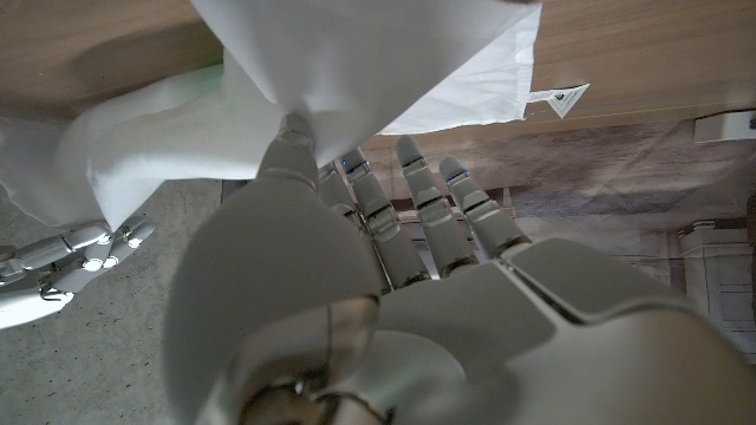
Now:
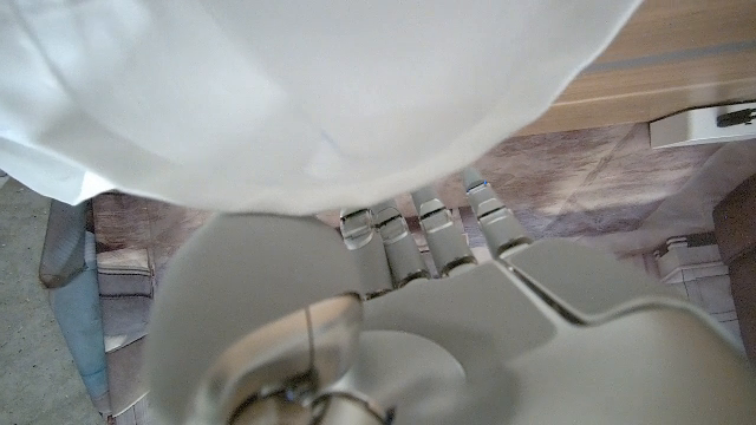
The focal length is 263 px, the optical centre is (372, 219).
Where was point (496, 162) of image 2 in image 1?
[546, 151]
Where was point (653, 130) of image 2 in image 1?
[697, 127]
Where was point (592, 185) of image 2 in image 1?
[629, 173]
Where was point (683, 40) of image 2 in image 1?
[655, 94]
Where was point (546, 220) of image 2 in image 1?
[582, 200]
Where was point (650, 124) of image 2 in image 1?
[695, 121]
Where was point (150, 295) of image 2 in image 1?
hidden
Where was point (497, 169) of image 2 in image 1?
[546, 157]
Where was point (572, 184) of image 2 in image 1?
[610, 172]
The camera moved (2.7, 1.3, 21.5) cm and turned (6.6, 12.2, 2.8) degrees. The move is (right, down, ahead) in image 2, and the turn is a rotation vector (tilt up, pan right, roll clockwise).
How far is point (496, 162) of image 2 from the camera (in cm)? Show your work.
In image 1: (546, 151)
Lens distortion: small
With the camera's turn undone = (546, 151) rotated by (-6.6, -12.2, -2.8) degrees = (469, 182)
Disparity in x = 469 - 496 = -27 px
Pixels from centre = 469 - 372 = 97 px
Depth = (focal length * move right - pixels from centre * move ahead) / disparity = (263 * 2.7 - 97 * 21.5) / (-27) = (710.1 - 2085.5) / (-27) = -1375.4 / (-27) = 50.9 cm
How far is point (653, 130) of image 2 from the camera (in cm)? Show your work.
In image 1: (697, 127)
Lens distortion: small, but non-square pixels can throw off triangulation
Depth by eye ~ 46.7 cm
